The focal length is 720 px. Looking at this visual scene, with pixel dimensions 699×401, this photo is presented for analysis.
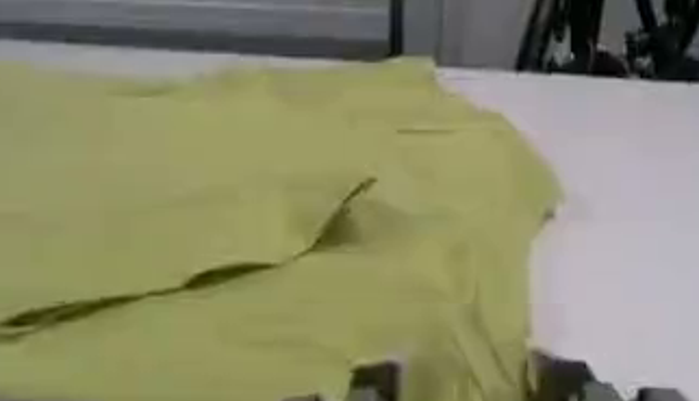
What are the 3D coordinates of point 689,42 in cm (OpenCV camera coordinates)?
(51.2, -24.0, 103.2)

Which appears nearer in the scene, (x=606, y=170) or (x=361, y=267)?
(x=361, y=267)

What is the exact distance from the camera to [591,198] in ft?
1.15

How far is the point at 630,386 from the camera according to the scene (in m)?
0.23

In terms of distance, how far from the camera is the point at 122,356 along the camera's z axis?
0.821ft

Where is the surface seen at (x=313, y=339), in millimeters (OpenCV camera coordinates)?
(-12, 49, 254)

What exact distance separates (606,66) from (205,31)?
597mm

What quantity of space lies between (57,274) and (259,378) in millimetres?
107

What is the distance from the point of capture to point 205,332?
26.0 cm

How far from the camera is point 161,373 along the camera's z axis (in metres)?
0.24

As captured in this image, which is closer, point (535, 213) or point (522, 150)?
point (535, 213)

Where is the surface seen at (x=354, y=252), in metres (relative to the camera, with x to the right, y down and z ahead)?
(0.003, 0.022, 0.306)

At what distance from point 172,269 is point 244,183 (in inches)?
3.26

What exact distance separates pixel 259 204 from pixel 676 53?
890 mm

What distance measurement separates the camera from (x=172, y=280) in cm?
29.0

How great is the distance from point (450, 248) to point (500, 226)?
0.109ft

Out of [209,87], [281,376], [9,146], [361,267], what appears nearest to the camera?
[281,376]

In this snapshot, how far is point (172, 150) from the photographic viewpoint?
42.0 cm

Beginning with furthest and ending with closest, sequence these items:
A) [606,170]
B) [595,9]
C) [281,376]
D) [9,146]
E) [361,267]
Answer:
[595,9] > [9,146] > [606,170] > [361,267] > [281,376]

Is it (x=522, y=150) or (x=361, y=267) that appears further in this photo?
(x=522, y=150)

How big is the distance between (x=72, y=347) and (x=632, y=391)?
189 mm

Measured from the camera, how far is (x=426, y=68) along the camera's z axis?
53.5 centimetres

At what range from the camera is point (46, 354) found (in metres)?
0.26
